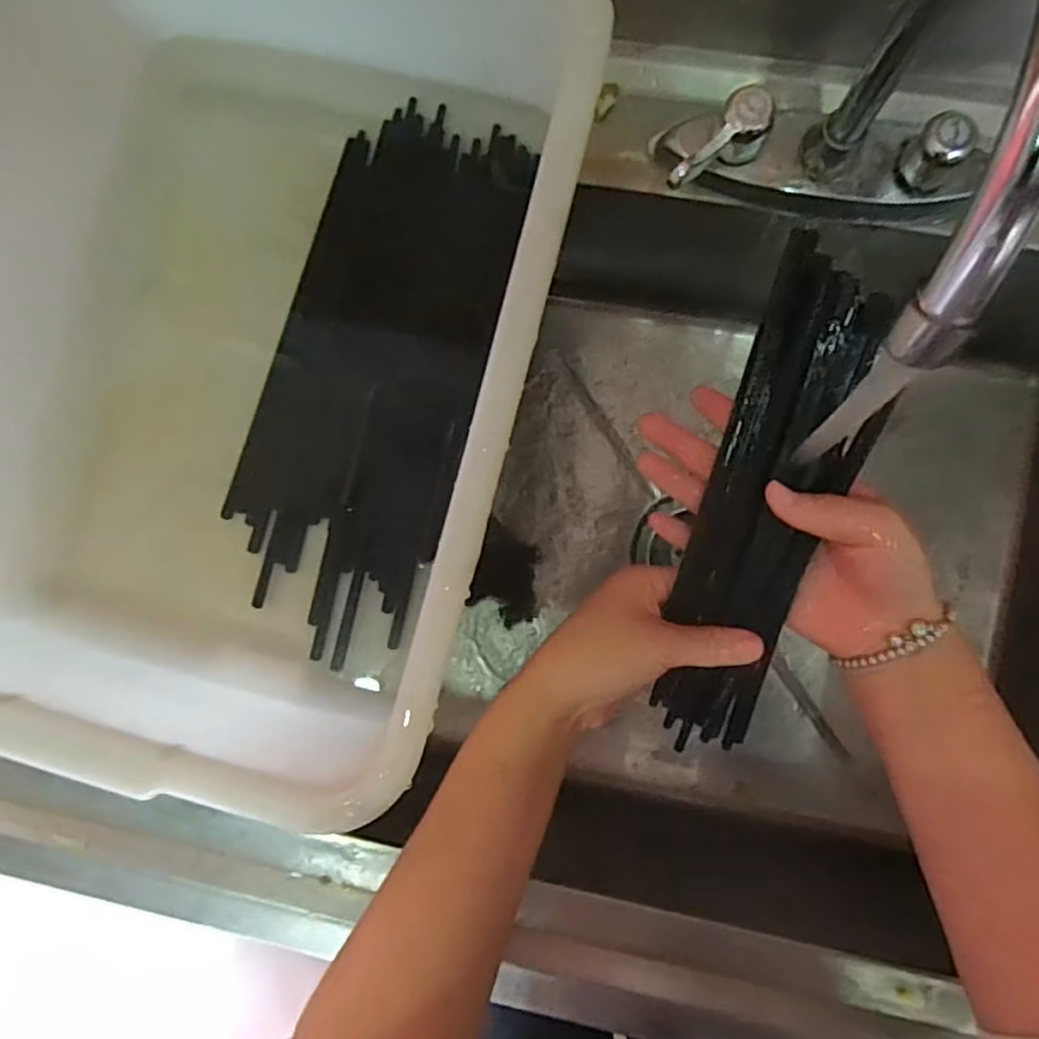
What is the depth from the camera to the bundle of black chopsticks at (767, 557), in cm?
33.2
